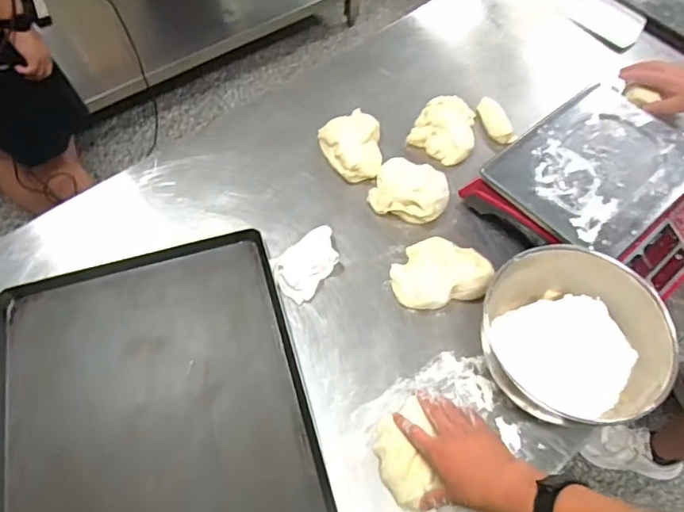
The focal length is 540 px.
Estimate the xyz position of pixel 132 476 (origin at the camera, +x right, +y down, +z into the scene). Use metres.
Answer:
(-0.263, 0.277, 0.672)

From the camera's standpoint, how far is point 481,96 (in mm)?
1011

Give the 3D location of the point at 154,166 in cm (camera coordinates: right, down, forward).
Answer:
(-33.0, -15.7, 94.5)

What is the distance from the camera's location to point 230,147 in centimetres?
95.2

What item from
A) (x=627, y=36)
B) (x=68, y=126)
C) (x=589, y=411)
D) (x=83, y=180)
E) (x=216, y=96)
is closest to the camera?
(x=589, y=411)

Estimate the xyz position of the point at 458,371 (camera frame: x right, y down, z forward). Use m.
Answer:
(0.160, 0.159, 0.737)

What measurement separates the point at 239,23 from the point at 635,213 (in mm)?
2182

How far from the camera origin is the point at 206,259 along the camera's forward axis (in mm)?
832

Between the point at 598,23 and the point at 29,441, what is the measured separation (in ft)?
3.994

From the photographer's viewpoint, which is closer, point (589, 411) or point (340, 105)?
point (589, 411)

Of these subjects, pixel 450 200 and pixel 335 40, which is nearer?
pixel 450 200

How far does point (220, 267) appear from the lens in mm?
818

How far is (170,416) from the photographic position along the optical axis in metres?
0.709

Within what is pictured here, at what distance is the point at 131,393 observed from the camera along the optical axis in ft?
2.372

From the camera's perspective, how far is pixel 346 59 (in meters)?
0.985

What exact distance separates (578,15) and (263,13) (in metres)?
1.713

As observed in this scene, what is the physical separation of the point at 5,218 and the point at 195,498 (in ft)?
4.827

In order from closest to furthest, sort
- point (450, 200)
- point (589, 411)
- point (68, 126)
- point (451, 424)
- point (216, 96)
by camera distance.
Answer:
point (451, 424) < point (589, 411) < point (450, 200) < point (68, 126) < point (216, 96)

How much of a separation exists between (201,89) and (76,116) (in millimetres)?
821

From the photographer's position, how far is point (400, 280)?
31.36 inches

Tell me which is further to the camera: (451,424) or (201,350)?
(201,350)

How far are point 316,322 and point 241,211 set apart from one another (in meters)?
0.236

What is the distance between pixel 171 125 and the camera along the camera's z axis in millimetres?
1908
